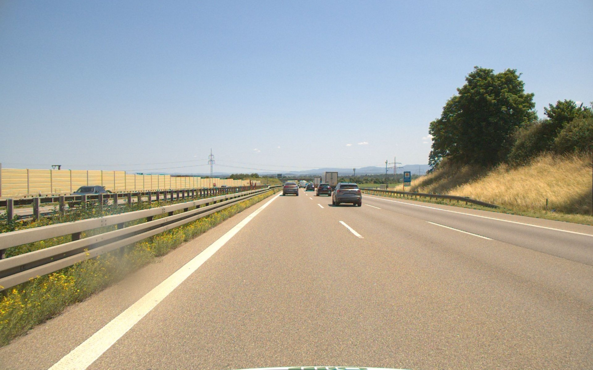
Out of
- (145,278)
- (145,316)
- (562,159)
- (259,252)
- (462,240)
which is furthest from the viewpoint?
(562,159)

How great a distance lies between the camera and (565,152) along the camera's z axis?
137ft

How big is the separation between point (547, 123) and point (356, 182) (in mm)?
23816

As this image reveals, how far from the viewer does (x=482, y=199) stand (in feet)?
115

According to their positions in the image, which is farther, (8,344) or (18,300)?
(18,300)

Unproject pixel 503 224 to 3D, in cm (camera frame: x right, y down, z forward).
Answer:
(791, 157, 1948)

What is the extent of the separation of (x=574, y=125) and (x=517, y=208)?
1807 centimetres

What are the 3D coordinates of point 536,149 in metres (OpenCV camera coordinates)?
(22.54, -2.97, 47.90)

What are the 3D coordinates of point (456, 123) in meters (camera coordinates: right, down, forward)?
(18.18, -6.51, 58.27)

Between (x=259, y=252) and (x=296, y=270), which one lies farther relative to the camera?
(x=259, y=252)

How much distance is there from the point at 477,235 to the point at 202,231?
8.33 metres

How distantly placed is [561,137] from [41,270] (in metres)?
44.7

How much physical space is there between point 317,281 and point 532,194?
30631 millimetres

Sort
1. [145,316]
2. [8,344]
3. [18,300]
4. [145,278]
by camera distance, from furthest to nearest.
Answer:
[145,278]
[145,316]
[18,300]
[8,344]

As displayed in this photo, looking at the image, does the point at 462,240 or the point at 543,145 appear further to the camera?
the point at 543,145

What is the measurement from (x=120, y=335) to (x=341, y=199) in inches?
1129

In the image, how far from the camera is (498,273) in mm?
8659

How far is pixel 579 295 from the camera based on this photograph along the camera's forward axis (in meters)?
6.97

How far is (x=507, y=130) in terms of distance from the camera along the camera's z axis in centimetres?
5350

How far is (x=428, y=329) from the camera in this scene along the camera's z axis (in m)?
5.20

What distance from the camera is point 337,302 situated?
6401 millimetres

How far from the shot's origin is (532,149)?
4807cm

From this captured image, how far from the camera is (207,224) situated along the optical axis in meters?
15.8
